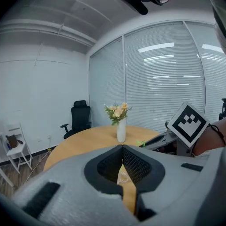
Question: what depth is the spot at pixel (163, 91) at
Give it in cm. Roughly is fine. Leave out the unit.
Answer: 69

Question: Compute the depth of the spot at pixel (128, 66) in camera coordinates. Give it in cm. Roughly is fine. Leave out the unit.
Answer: 95

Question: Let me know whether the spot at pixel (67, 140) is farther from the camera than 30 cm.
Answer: Yes

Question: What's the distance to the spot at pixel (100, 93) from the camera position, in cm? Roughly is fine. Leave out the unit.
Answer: 150

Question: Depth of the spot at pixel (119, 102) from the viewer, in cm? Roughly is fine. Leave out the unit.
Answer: 118

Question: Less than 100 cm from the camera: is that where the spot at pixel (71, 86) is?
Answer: No

